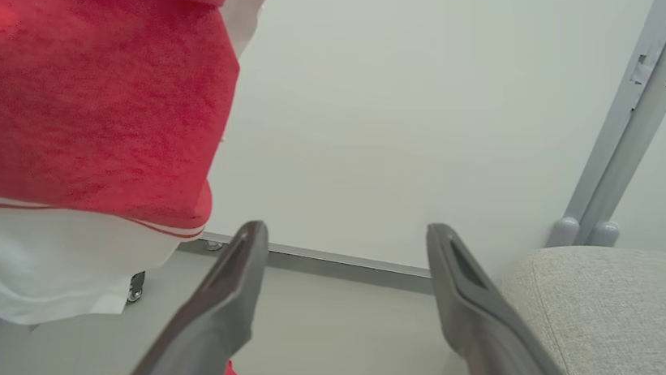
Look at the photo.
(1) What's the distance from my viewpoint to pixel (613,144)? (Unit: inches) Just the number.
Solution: 24.2
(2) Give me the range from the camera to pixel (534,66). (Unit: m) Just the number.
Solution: 0.581
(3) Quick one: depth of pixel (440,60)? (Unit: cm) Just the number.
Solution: 59.8
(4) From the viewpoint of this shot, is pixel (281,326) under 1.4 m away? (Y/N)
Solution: Y.
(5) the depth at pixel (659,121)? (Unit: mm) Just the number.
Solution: 584
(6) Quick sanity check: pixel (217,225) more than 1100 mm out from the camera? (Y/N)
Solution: N.
